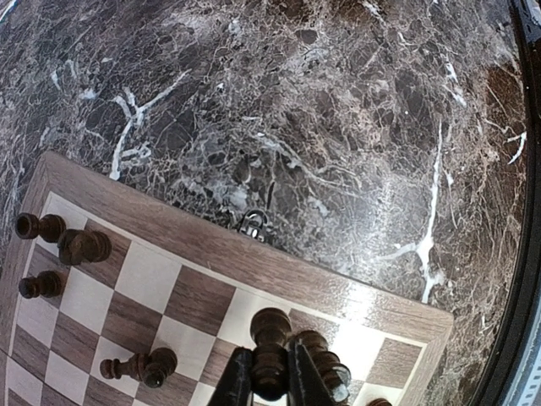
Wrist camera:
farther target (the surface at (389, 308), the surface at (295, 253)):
the surface at (295, 253)
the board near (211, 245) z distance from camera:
14.7 cm
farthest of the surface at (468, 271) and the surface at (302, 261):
the surface at (468, 271)
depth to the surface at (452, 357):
17.3 cm
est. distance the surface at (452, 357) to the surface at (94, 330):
25.3 cm
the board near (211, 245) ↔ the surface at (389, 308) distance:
10.7 cm
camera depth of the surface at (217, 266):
14.6 cm
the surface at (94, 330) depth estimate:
13.5 cm
